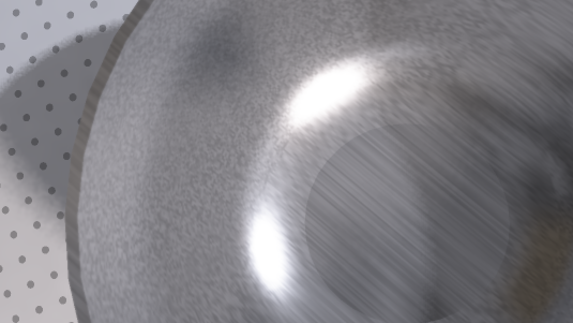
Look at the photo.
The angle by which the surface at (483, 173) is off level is 0 degrees.
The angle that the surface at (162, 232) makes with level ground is 62 degrees.
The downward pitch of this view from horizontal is 80 degrees.
